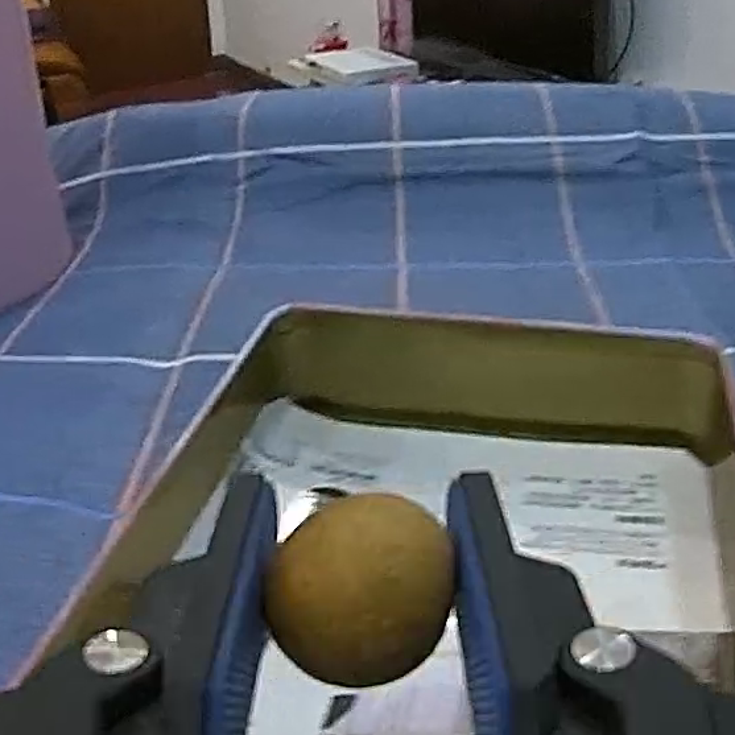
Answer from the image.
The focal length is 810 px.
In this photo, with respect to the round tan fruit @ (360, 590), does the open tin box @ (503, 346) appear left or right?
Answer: Right.
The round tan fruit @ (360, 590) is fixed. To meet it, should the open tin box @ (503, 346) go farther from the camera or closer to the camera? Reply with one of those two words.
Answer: Closer.
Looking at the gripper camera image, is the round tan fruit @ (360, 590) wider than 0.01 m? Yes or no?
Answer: Yes.
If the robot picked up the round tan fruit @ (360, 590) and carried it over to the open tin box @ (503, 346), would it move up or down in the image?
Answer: Up.
